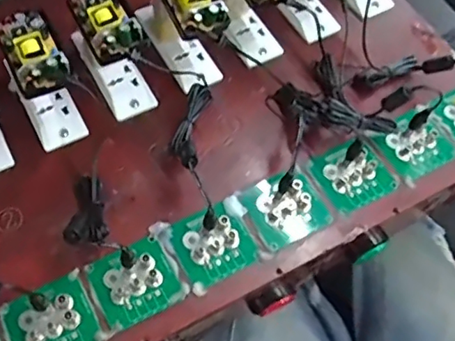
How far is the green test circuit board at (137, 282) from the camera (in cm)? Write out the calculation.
Edge pixels: (100, 306), (174, 269)
Real size ≈ 6.8 cm
Apparent size = √((174 − 100)² + (306 − 269)²) = 83 px
Focal length ≈ 540 px
Distance from the camera = focal length × real size / apparent size = 540 × 6.8 / 83 = 44.2 cm
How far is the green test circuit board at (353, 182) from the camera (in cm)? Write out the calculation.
Edge pixels: (330, 149), (369, 204)
Real size ≈ 6.2 cm
Apparent size = √((369 − 330)² + (204 − 149)²) = 67 px
Distance from the camera = focal length × real size / apparent size = 540 × 6.2 / 67 = 50.0 cm
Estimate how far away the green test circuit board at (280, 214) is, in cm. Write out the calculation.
Edge pixels: (253, 225), (317, 192)
Real size ≈ 6.5 cm
Apparent size = √((317 − 253)² + (225 − 192)²) = 72 px
Distance from the camera = focal length × real size / apparent size = 540 × 6.5 / 72 = 48.8 cm
